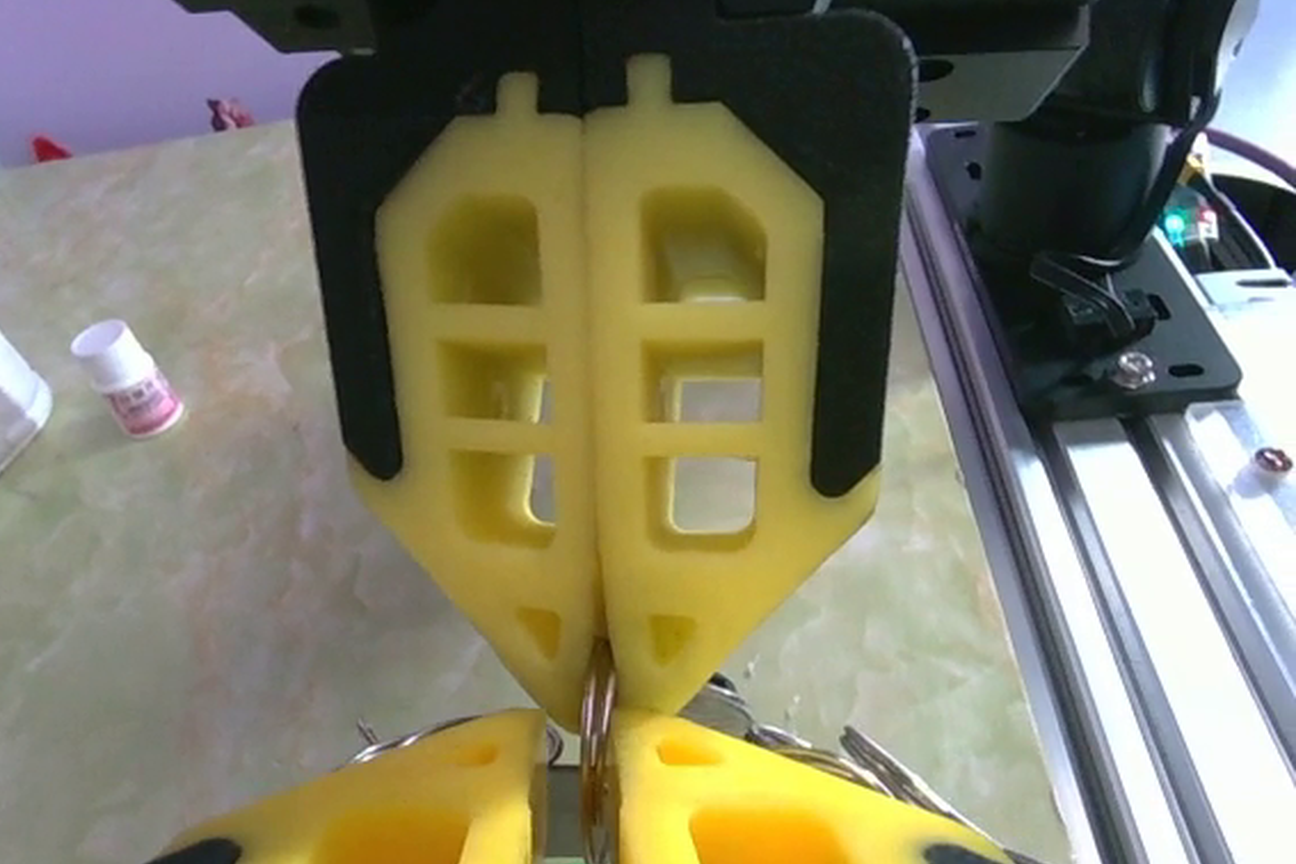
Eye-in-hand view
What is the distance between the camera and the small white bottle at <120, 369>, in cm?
Approximately 39.4 cm
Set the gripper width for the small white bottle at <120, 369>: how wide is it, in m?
Approximately 0.025 m
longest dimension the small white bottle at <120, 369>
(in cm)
Approximately 5.6 cm
